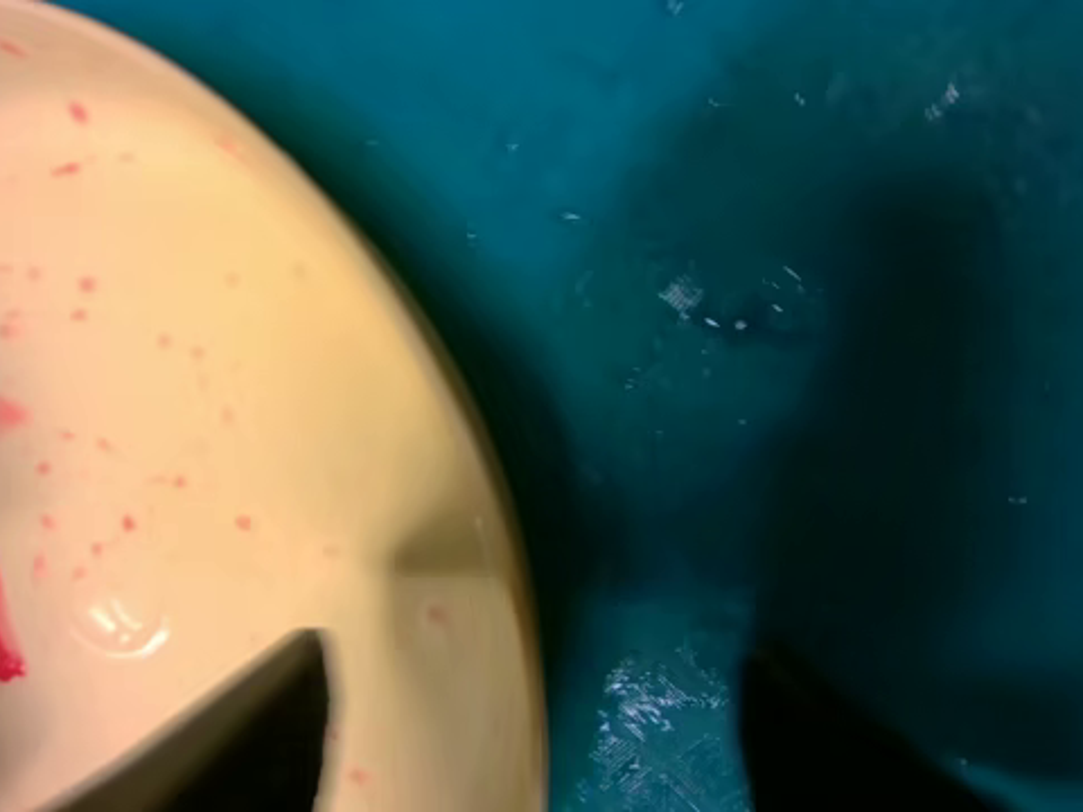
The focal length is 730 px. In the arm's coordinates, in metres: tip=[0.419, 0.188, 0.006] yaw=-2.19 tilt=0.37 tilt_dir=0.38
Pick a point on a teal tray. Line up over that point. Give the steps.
Teal tray: pixel (901, 269)
Spot straight below the gripper: (552, 634)
Error right in the image ≈ 0.039 m
Error up in the image ≈ 0.051 m
Image right, in the arm's axes = (cos(yaw), sin(yaw)) = (cos(-2.19), sin(-2.19)) = (-0.580, -0.814)
Image up, in the arm's axes = (-sin(yaw), cos(yaw)) = (0.814, -0.580)
Move = error right * image right + error up * image up = 0.039 * (-0.580, -0.814) + 0.051 * (0.814, -0.580) = (0.019, -0.061) m
Goal = tip + move = (0.419, 0.188) + (0.019, -0.061) = (0.438, 0.127) m
Distance to move = sqrt(0.019^2 + (-0.061)^2) = 0.064 m
Lined up already (within 0.02 m)? 0.064 >= 0.02, so no
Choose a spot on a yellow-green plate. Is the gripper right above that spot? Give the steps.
Yellow-green plate: pixel (156, 294)
Spot straight below the gripper: (552, 634)
Error right in the image ≈ -0.062 m
Error up in the image ≈ 0.046 m
Image right, in the arm's axes = (cos(yaw), sin(yaw)) = (cos(-2.19), sin(-2.19)) = (-0.580, -0.814)
Image up, in the arm's axes = (-sin(yaw), cos(yaw)) = (0.814, -0.580)
Move = error right * image right + error up * image up = -0.062 * (-0.580, -0.814) + 0.046 * (0.814, -0.580) = (0.073, 0.024) m
Goal = tip + move = (0.419, 0.188) + (0.073, 0.024) = (0.492, 0.212) m
Distance to move = sqrt(0.073^2 + 0.024^2) = 0.077 m
Lined up (within 0.02 m)? 0.077 >= 0.02, so no
